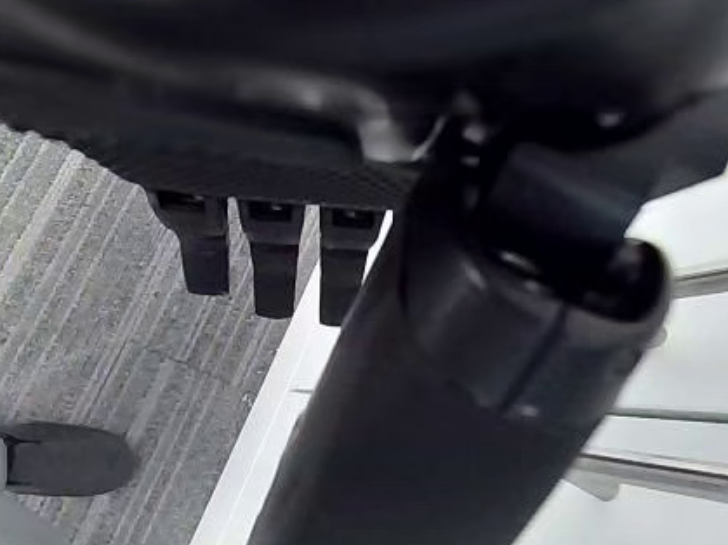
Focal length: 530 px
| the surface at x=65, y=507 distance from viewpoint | 57.3 cm |
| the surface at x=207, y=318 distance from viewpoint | 67.6 cm |
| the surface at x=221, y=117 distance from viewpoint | 5.6 cm |
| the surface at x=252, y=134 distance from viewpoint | 5.9 cm |
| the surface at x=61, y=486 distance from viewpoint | 57.6 cm |
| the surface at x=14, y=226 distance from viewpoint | 59.0 cm |
